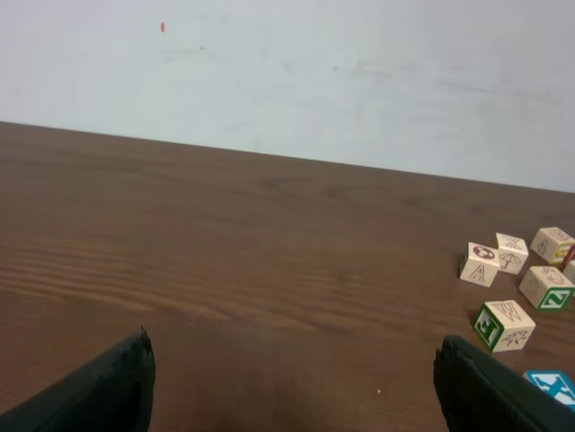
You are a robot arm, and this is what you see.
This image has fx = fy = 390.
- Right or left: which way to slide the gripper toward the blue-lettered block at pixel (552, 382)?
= right
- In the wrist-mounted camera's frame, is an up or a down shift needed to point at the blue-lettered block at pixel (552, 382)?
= down
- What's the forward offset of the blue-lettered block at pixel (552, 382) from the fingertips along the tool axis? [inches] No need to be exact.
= 5
